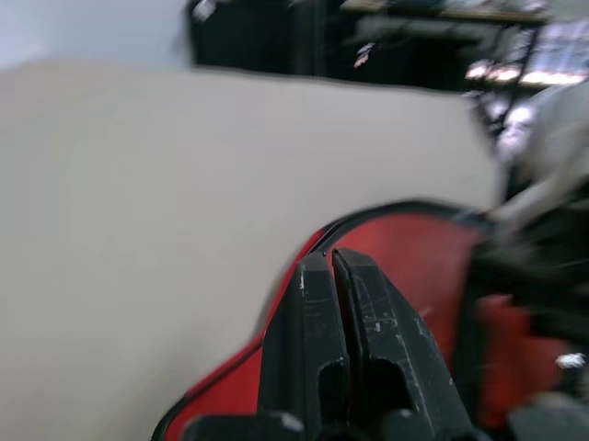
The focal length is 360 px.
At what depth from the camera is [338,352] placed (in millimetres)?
61

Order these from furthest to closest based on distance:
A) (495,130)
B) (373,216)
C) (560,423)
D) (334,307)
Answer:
(495,130) > (373,216) > (334,307) > (560,423)

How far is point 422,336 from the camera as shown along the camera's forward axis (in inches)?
2.55

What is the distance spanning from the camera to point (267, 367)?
0.064m

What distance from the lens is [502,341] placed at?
152mm

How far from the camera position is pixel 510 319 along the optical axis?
15.3 centimetres

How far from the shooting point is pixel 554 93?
7.28 inches

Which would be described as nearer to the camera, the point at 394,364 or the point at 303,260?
the point at 394,364

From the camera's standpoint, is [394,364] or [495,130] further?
[495,130]

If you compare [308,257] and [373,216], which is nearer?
[308,257]

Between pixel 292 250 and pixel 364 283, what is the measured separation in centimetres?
18.8

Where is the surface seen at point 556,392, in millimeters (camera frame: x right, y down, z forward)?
(102, 66, 139)

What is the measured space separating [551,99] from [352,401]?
0.640 ft

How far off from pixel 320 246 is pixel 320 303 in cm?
18.0

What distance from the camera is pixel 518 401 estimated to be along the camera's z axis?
0.456 feet

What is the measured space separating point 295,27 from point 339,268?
3.239ft

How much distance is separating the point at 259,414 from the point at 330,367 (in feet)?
0.045

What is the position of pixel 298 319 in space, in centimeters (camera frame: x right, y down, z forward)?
(0.1, 1.8, 6.8)

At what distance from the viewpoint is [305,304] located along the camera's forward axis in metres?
0.070

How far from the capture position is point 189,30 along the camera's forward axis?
1.041 metres

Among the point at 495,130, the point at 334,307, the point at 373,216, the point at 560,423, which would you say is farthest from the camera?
the point at 495,130

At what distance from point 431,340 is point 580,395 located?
12.2 cm

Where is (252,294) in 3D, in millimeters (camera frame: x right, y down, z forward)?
(-26, 46, 231)
